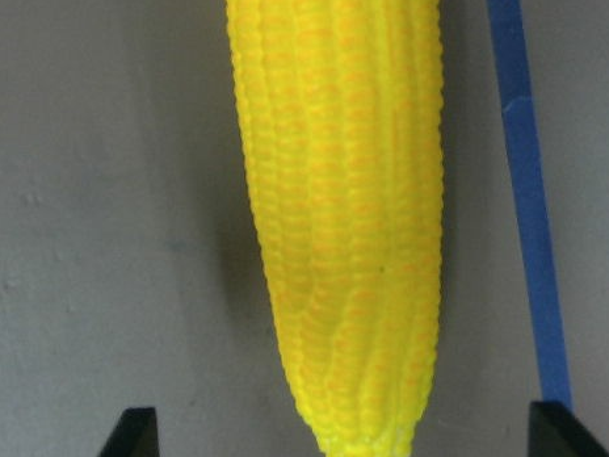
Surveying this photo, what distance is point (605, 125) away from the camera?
0.614 ft

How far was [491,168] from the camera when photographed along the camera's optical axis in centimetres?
18.5

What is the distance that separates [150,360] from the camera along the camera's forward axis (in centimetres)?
18.3

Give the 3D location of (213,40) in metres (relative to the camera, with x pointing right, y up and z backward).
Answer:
(-0.025, 0.052, -0.167)

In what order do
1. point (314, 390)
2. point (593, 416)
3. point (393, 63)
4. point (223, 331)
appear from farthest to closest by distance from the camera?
point (593, 416) > point (223, 331) > point (314, 390) > point (393, 63)

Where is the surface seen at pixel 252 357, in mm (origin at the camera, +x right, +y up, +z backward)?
(-16, -39, -187)

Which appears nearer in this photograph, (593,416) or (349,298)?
(349,298)

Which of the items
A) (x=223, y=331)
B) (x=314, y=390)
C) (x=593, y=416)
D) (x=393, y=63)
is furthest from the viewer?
(x=593, y=416)

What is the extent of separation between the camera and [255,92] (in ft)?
0.457

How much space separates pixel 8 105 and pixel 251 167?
0.072 metres

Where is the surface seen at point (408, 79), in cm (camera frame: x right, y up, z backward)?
(2.3, 3.3, -13.5)

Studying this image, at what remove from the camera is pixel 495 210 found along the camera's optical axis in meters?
0.188

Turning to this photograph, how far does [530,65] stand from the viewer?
180 millimetres

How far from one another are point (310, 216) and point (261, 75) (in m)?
0.034

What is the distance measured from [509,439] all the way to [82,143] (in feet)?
0.535

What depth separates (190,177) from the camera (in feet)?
0.569

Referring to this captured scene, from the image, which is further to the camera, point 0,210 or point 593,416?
point 593,416

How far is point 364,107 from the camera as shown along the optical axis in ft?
0.435

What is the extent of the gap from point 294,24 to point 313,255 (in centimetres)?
5.2

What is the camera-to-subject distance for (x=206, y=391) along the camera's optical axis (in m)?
0.187

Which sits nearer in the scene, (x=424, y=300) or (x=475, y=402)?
(x=424, y=300)

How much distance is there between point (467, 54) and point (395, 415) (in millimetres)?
103

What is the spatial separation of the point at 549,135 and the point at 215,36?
0.104 meters
